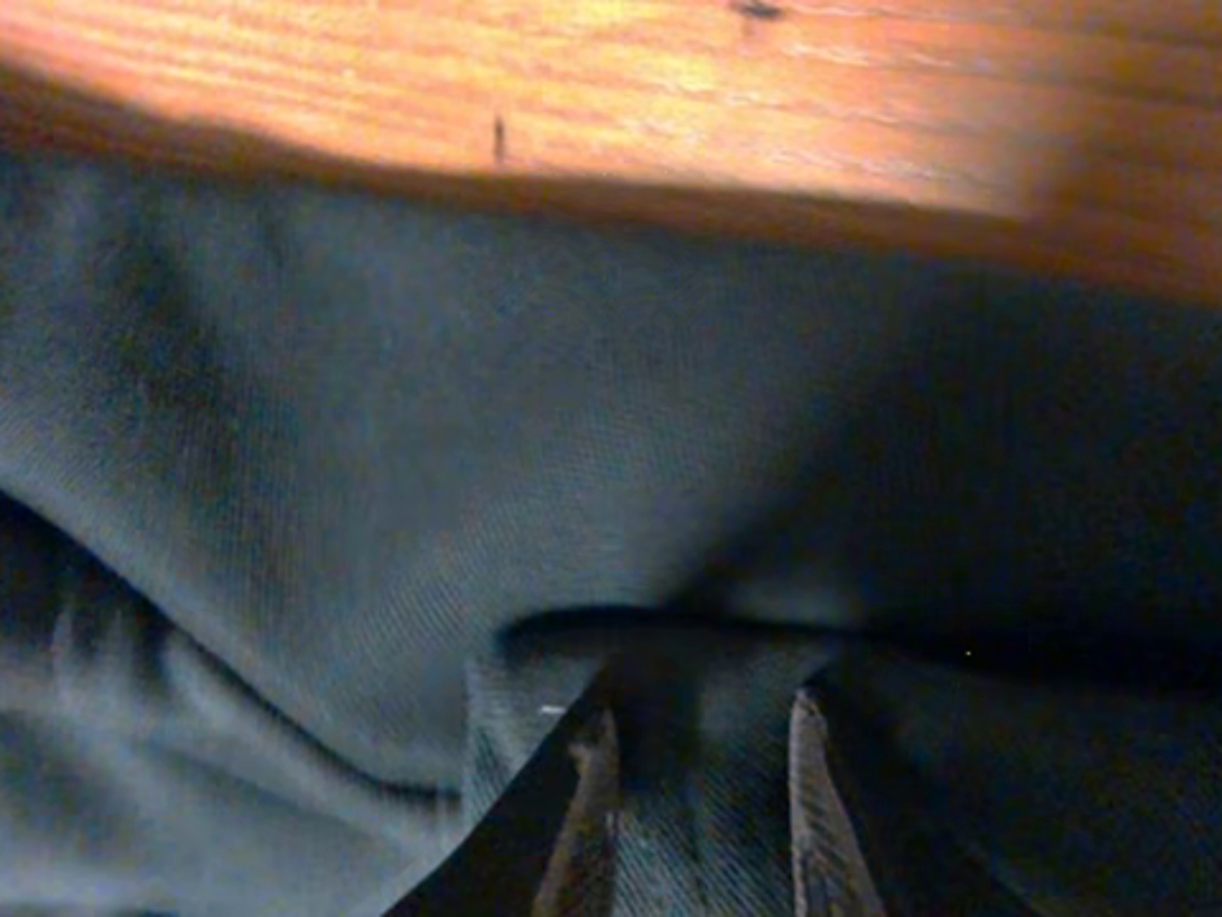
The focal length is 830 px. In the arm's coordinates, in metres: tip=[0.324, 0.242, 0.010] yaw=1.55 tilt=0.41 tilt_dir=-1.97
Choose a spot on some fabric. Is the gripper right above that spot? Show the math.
Fabric: at (324, 429)
Going straight down, the gripper lands at: (696, 758)
Gap right in the image ≈ -0.064 m
Gap up in the image ≈ 0.030 m
Image right, in the arm's axes = (cos(yaw), sin(yaw)) = (cos(1.55), sin(1.55)) = (0.021, 1.000)
Image up, in the arm's axes = (-sin(yaw), cos(yaw)) = (-1.000, 0.021)
Move = gap right × image right + gap up × image up = -0.064 × (0.021, 1.000) + 0.030 × (-1.000, 0.021) = (-0.031, -0.063) m
Target = tip + move = (0.324, 0.242) + (-0.031, -0.063) = (0.293, 0.179) m
Length of the move = √((-0.031)² + (-0.063)²) = 0.070 m
Lined up (within 0.02 m)? 0.070 ≥ 0.02, so no
